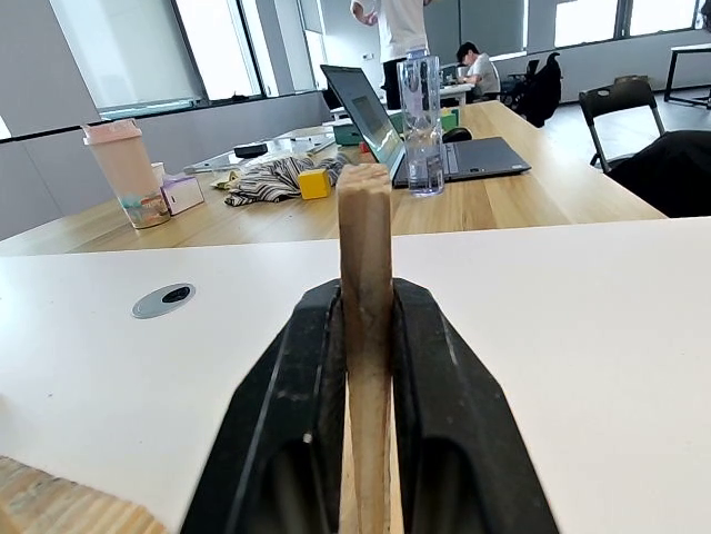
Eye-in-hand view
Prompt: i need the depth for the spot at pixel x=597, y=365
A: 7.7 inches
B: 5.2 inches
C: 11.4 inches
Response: A: 7.7 inches

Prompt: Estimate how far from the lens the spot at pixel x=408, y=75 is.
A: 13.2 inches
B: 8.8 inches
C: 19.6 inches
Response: C: 19.6 inches

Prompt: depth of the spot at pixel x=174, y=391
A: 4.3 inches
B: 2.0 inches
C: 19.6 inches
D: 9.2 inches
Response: D: 9.2 inches

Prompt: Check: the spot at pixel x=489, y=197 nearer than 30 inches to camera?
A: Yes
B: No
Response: A: Yes

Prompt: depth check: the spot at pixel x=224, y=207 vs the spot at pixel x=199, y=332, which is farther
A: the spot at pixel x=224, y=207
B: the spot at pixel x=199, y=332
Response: A: the spot at pixel x=224, y=207

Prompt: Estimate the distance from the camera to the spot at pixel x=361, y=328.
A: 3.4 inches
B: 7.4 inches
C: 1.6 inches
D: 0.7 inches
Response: A: 3.4 inches

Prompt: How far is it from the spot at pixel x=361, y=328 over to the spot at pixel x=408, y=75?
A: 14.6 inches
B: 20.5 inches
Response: B: 20.5 inches

